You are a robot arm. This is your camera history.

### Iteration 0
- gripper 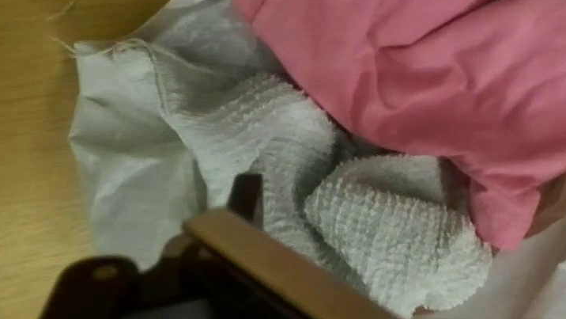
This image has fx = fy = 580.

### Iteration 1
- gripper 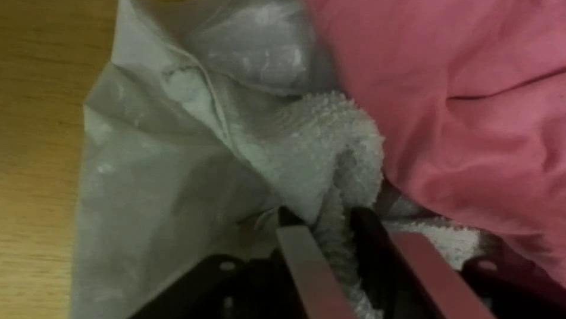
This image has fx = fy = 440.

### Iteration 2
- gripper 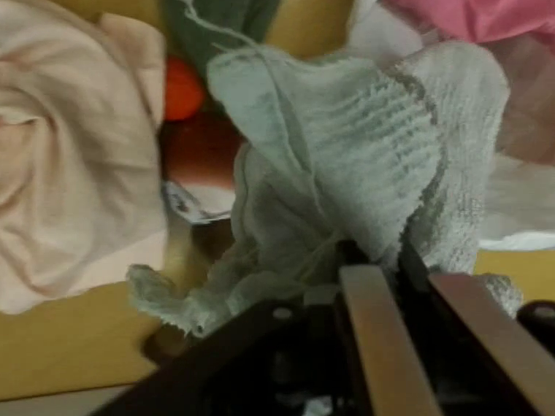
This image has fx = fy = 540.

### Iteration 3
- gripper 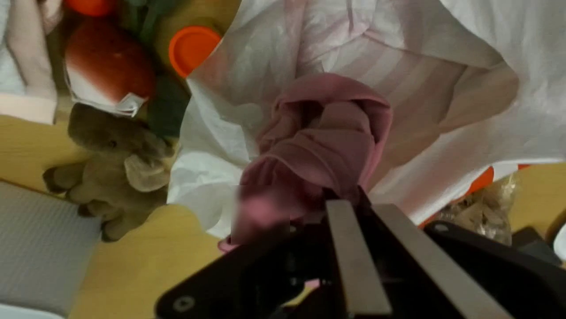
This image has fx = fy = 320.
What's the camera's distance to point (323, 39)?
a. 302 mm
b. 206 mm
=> a.
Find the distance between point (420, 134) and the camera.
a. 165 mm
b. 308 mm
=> b.
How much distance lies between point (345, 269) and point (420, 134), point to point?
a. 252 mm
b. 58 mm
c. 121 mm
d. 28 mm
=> a.
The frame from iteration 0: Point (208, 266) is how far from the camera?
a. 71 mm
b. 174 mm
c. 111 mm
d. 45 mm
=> c.
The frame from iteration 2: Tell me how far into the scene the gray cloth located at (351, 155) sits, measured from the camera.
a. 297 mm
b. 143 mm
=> b.
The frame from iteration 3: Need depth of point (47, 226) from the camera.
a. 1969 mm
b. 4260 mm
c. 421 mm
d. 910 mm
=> c.
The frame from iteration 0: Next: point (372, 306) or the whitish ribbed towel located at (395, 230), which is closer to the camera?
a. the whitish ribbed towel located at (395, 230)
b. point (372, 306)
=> b.
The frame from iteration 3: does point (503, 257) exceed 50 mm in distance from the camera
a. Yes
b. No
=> a.
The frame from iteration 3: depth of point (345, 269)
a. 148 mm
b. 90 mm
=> b.
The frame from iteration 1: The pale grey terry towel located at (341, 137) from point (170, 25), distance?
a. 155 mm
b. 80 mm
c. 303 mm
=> b.
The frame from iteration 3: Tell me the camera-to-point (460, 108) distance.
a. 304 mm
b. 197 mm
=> a.
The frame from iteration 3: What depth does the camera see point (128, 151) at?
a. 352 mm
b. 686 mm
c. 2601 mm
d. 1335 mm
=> a.
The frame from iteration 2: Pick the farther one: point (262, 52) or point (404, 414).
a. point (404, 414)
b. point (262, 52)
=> b.
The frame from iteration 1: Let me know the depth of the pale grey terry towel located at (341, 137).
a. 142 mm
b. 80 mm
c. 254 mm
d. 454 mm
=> a.
